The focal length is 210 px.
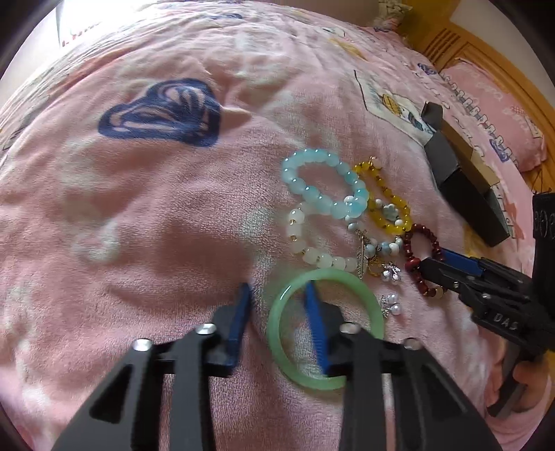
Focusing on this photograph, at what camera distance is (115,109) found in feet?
0.434

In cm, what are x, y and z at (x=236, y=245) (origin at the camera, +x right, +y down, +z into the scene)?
(-2.2, 0.4, 12.0)

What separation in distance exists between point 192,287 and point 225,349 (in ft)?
0.148

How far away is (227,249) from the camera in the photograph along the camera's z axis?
118mm

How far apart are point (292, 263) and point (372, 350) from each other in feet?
0.236

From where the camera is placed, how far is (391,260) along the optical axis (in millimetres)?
146

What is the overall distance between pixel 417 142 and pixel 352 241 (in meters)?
0.203

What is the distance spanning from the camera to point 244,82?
17.9 cm

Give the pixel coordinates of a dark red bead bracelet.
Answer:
[409,257]

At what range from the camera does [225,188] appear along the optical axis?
13.2 centimetres

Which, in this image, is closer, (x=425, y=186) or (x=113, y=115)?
(x=113, y=115)

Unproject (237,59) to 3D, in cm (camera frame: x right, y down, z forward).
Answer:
(-4.9, -23.2, 20.0)

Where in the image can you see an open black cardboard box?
(465, 187)

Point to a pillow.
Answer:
(493, 115)

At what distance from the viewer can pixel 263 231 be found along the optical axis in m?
0.128

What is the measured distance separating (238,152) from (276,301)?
107 mm

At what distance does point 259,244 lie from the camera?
0.405ft

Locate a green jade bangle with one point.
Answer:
(284, 350)

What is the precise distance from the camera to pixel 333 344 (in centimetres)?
6.9

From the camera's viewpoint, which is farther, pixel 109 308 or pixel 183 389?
pixel 109 308
